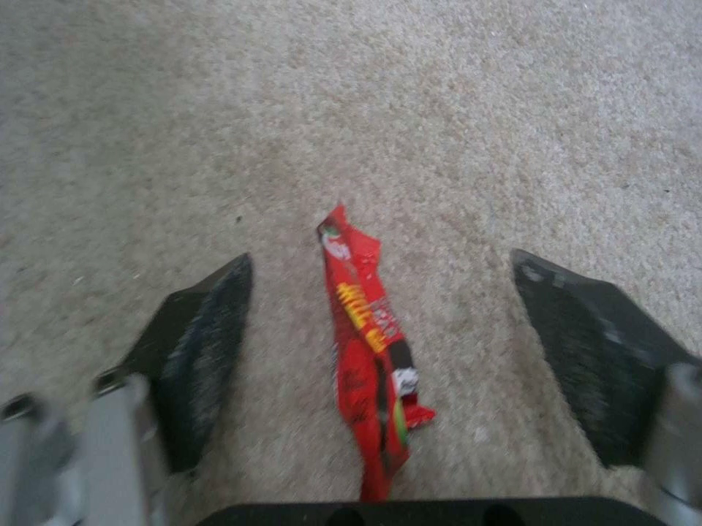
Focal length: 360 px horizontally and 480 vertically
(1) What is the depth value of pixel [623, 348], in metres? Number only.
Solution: 0.081
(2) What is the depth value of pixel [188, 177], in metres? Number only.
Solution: 0.140
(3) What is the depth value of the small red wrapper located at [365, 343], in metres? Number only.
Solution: 0.110
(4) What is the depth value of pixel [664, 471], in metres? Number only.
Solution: 0.072
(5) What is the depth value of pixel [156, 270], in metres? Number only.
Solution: 0.123
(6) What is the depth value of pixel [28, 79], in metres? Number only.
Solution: 0.147
